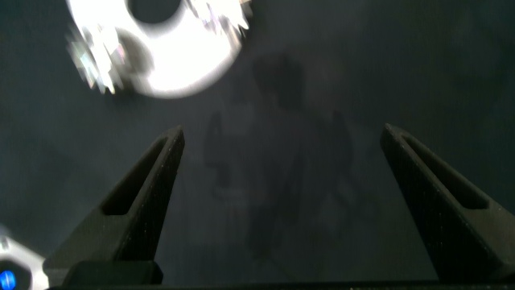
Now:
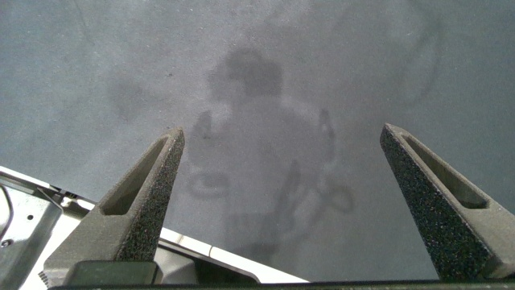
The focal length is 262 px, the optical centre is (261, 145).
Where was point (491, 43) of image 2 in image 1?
out of view
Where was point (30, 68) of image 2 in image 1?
hidden
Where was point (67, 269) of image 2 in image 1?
on the gripper
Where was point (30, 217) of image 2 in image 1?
out of view
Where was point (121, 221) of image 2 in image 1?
on the gripper
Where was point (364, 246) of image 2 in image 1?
out of view
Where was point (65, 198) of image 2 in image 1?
hidden
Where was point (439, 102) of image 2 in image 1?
out of view
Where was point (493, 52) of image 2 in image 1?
out of view
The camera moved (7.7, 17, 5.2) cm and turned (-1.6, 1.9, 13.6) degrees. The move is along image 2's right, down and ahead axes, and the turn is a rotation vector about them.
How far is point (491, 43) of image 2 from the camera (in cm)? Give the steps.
Match in image 1: out of view, so can't triangulate
Depth by eye ≈ 21.9 cm
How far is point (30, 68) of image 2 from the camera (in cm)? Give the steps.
Match in image 1: hidden, so can't triangulate
Depth by eye ≈ 20.8 cm
